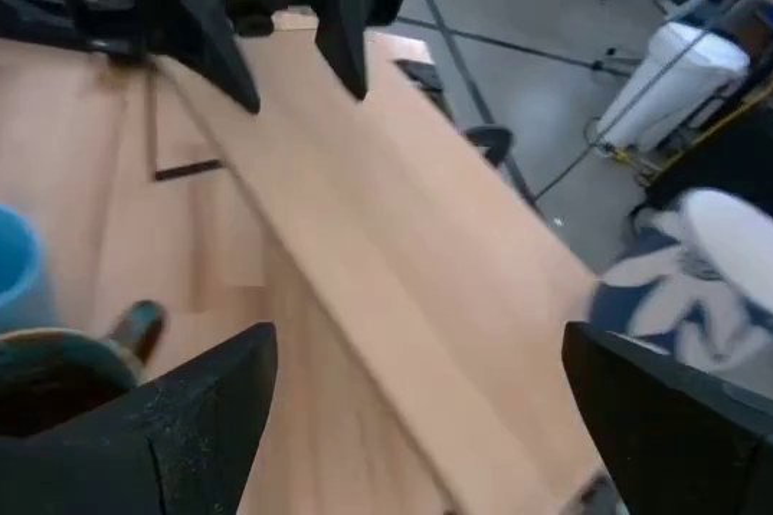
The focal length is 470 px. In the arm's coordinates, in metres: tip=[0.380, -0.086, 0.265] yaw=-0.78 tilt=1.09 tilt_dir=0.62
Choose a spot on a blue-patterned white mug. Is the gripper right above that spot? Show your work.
Blue-patterned white mug: at (717, 291)
Going straight down, the gripper lands at: (311, 483)
Error right in the picture ~ 0.155 m
Error up in the picture ~ 0.067 m
Picture right, in the arm's axes = (cos(yaw), sin(yaw)) = (cos(-0.78), sin(-0.78)) = (0.711, -0.703)
Picture up, in the arm's axes = (-sin(yaw), cos(yaw)) = (0.703, 0.711)
Move = error right * picture right + error up * picture up = 0.155 * (0.711, -0.703) + 0.067 * (0.703, 0.711) = (0.157, -0.061) m
New position = tip + move = (0.380, -0.086) + (0.157, -0.061) = (0.537, -0.147) m
Distance to move = sqrt(0.157**2 + (-0.061)**2) = 0.168 m
Lined up (within 0.02 m)? 0.168 >= 0.02, so no
